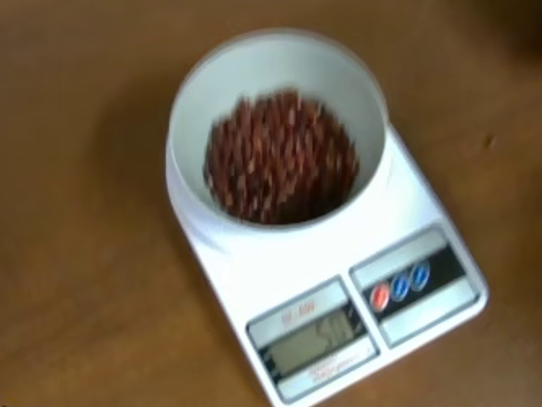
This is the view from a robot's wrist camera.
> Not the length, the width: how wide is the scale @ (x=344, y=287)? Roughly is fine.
15 cm
